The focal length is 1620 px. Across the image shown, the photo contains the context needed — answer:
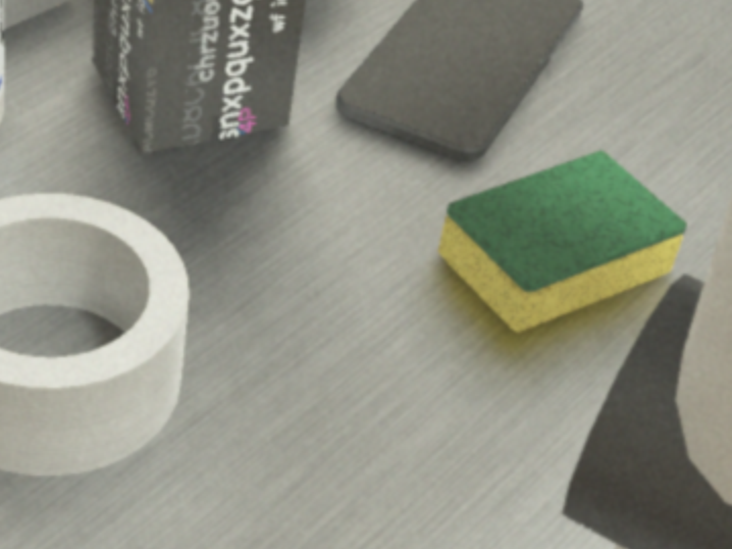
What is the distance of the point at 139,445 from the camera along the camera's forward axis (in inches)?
23.95

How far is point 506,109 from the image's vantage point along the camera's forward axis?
78.4 centimetres

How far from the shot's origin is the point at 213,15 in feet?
2.294

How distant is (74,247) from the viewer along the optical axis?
0.636 m
